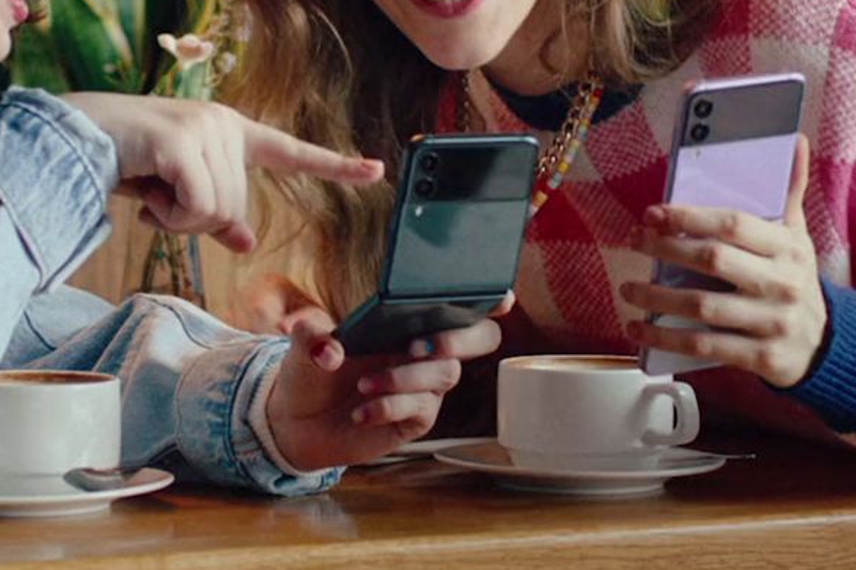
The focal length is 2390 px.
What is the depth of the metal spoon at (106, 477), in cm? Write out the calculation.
Edge pixels: (62, 477), (138, 475)
Actual span across the view ≈ 4.1 cm
Apparent span = √((138 − 62)² + (477 − 475)²) = 76 px
Distance from the camera = focal length × actual span ÷ apparent span = 2390 × 4.1 ÷ 76 = 128.9 cm
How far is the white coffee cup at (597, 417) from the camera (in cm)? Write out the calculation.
Edge pixels: (496, 411), (699, 411)
Actual span across the view ≈ 11.8 cm
Apparent span = 699 − 496 = 203 px
Distance from the camera = focal length × actual span ÷ apparent span = 2390 × 11.8 ÷ 203 = 138.9 cm
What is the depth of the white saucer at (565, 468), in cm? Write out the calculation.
Edge pixels: (432, 455), (721, 468)
Actual span across the view ≈ 16.5 cm
Apparent span = √((721 − 432)² + (468 − 455)²) = 289 px
Distance from the camera = focal length × actual span ÷ apparent span = 2390 × 16.5 ÷ 289 = 136.5 cm
